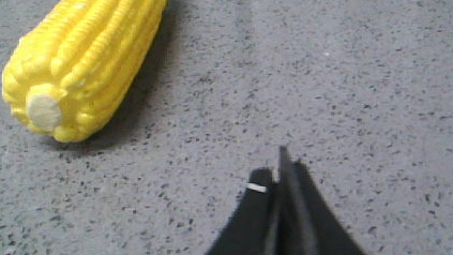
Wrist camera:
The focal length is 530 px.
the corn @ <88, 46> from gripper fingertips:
143 mm
